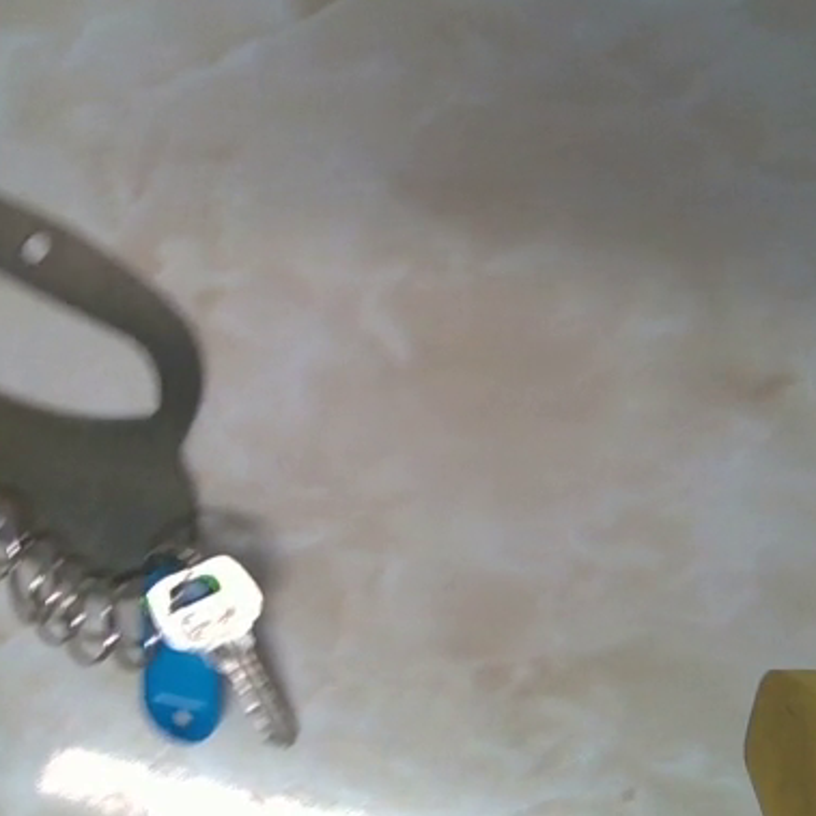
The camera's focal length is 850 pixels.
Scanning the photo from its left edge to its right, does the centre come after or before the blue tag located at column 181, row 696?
after
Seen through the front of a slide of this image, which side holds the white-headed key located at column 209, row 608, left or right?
left
